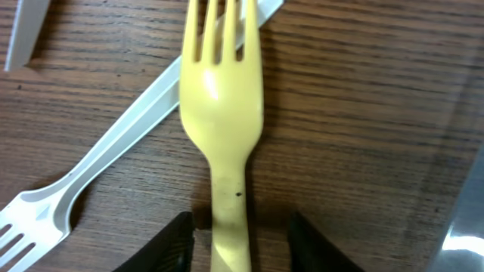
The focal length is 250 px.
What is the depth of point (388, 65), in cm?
7.7
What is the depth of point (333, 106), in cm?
8.3
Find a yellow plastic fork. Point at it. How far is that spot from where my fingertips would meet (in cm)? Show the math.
Where the fingertips would meet: pixel (239, 223), depth: about 9.5 cm
Yellow plastic fork: pixel (221, 86), depth: about 7.2 cm
Forward = object depth - fingertip depth = 7.2 - 9.5 = -2.3 cm
Right of the fingertips: about -0.5 cm
Down from the fingertips: about -4.8 cm
Straight-line distance = sqrt(forward^2 + right^2 + down^2) = sqrt((-2.3)^2 + (-0.5)^2 + (-4.8)^2) = 5.3 cm
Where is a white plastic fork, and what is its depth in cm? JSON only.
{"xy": [35, 214], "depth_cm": 9.7}
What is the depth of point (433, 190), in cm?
8.9
